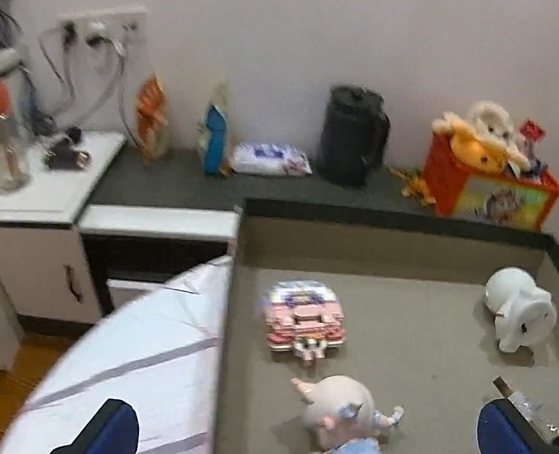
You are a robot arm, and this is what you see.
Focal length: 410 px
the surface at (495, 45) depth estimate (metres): 0.899
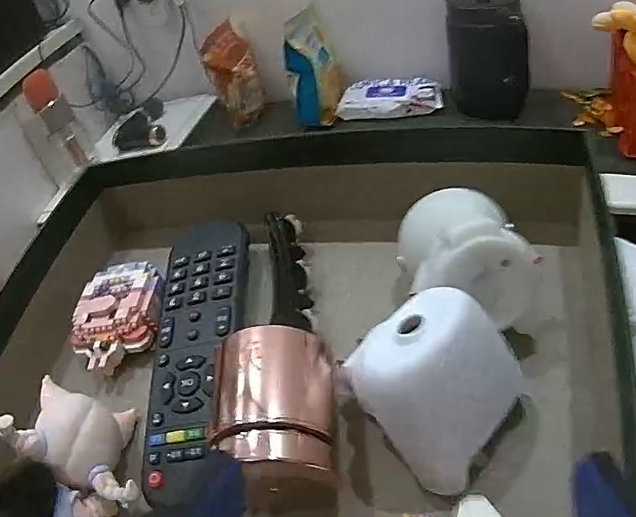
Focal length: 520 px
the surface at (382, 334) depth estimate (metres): 0.156
